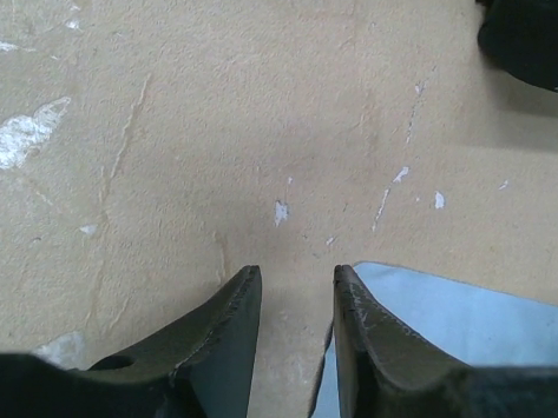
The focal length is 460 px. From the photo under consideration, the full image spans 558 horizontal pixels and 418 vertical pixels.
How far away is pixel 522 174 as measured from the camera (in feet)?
0.675

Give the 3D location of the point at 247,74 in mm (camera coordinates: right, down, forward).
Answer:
(-11, -48, 165)

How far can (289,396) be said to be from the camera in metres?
0.175

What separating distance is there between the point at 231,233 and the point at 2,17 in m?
0.096

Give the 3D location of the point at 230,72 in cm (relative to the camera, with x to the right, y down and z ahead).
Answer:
(-1.7, -4.8, 16.4)

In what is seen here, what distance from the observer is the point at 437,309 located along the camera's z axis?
19.4cm

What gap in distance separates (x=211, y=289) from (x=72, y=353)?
0.047 meters

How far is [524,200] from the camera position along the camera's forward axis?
20.7 cm

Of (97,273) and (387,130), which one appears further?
(387,130)

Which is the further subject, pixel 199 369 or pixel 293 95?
pixel 293 95

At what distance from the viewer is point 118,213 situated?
155 millimetres

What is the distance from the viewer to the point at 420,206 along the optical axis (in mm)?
190

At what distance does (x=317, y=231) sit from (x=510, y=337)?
112mm

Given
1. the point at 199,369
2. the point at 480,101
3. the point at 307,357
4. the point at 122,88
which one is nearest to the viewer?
the point at 199,369

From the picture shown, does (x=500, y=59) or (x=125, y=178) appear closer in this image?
(x=125, y=178)

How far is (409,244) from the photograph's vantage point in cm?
18.9

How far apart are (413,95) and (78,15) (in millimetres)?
126

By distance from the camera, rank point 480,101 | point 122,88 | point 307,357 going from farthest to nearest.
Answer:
1. point 480,101
2. point 307,357
3. point 122,88

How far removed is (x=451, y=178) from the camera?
0.194m

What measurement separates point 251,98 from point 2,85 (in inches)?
3.01

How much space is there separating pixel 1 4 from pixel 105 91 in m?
0.037

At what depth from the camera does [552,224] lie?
0.213 meters

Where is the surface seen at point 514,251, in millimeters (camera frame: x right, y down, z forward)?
(111, 20, 206)
